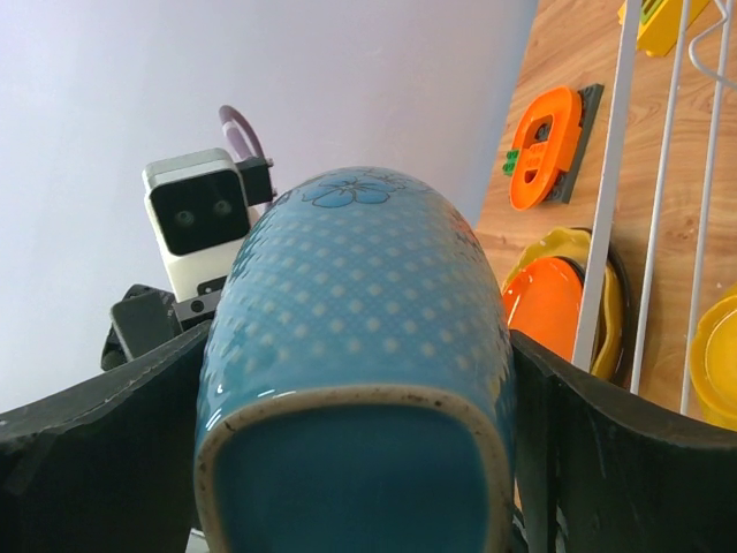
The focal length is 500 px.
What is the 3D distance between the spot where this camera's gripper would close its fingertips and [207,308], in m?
0.114

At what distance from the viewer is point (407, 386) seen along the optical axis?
8.3 cm

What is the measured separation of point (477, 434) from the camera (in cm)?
8.5

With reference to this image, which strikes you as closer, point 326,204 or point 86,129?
point 326,204

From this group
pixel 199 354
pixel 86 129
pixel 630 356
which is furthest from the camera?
pixel 86 129

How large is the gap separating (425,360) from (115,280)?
0.743 metres

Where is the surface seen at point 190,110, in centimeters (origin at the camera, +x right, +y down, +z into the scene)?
(-25.7, -24.1, 71.9)

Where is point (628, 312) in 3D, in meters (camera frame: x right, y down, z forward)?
(0.199, 0.028, 0.371)

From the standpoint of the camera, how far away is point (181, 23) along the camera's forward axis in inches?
27.76

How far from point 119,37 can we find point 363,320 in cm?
77.6

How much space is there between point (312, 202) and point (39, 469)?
79 millimetres

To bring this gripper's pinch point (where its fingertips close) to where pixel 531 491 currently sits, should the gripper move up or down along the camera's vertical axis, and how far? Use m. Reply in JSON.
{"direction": "down", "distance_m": 0.033}

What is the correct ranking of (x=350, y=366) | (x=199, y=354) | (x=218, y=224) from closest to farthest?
(x=350, y=366), (x=199, y=354), (x=218, y=224)

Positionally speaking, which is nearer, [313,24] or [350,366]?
[350,366]

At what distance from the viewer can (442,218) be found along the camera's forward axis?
0.127m

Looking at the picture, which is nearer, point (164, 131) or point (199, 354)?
point (199, 354)

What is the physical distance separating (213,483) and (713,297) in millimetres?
342

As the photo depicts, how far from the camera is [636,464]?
6.6 cm

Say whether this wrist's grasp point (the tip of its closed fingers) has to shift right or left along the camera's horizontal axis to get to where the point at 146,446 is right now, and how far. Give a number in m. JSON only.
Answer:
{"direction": "left", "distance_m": 0.042}

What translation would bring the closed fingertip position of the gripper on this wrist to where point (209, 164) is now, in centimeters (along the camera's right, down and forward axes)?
(-7.4, -7.0, 8.5)

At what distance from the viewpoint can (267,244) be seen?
11.6 centimetres

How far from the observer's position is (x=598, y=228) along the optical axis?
0.263 m

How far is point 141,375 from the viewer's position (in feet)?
0.329

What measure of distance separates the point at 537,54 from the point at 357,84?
0.263 m

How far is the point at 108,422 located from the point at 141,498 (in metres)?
0.021

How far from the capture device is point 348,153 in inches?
29.72

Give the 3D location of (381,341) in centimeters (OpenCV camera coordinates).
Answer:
(0.2, 1.2, 8.9)
